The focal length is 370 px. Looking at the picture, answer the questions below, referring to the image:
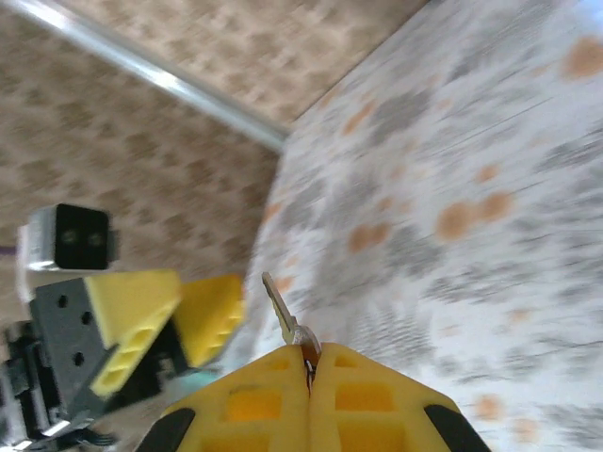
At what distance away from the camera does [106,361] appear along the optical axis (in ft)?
0.504

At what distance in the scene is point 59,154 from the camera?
70.8 cm

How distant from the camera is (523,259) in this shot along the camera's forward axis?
0.278m

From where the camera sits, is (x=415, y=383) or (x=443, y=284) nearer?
(x=415, y=383)

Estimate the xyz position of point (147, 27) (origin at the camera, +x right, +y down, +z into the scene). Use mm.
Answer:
(-321, -405, 745)

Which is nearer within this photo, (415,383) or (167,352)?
(415,383)

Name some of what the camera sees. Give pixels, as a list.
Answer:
- silvery key (283, 311)

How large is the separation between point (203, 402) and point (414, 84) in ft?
1.711

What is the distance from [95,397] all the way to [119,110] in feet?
2.499

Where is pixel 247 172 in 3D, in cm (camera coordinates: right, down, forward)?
(-14.1, -13.1, 91.3)

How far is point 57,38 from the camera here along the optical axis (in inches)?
29.43

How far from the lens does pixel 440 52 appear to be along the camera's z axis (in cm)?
47.8

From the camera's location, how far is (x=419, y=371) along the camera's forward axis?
0.319 m

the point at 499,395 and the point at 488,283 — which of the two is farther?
the point at 488,283

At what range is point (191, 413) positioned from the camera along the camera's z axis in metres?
0.063

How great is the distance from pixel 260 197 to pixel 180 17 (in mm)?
416

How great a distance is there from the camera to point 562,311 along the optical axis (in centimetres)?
24.2

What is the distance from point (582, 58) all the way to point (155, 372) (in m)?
0.399
